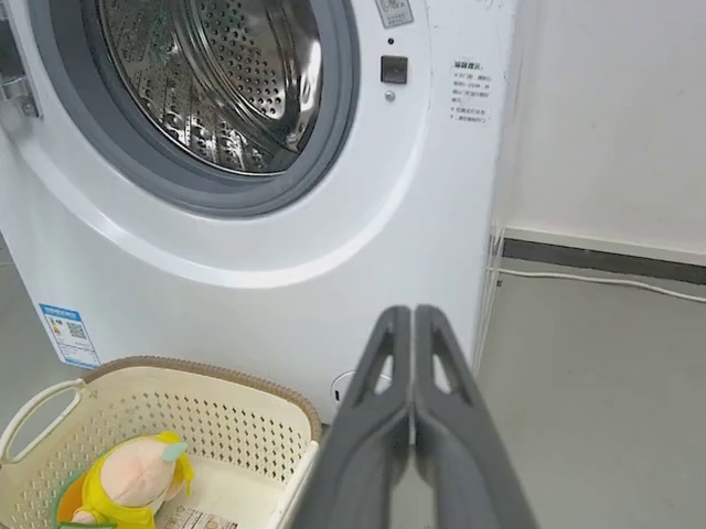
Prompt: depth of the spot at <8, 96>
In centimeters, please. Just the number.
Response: 58.4

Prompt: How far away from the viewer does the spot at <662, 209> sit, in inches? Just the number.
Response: 36.7

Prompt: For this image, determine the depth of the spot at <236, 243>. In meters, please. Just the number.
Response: 0.611

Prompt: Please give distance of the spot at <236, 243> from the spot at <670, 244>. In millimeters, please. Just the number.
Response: 795

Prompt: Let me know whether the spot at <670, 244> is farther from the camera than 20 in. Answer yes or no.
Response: yes

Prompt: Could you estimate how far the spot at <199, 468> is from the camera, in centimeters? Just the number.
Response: 67.5

